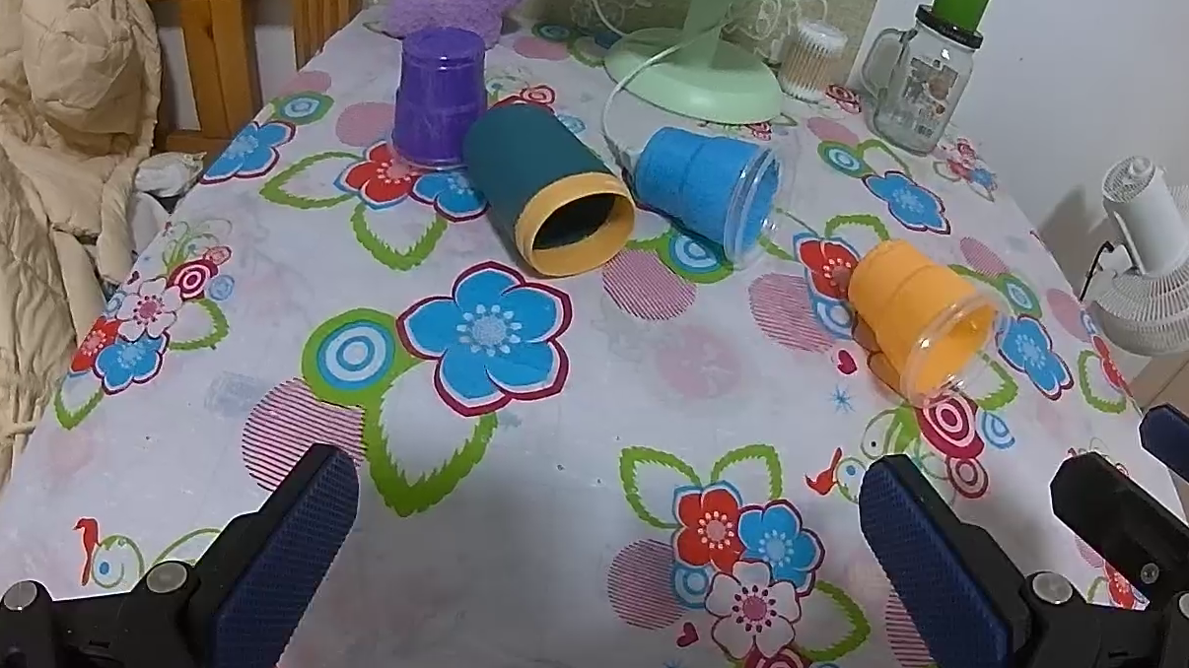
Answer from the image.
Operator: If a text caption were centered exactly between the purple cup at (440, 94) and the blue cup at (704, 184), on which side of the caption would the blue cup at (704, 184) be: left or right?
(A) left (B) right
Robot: B
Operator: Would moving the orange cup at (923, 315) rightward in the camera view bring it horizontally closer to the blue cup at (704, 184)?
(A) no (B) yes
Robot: A
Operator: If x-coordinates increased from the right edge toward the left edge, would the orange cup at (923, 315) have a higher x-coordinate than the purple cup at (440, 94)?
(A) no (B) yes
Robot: A
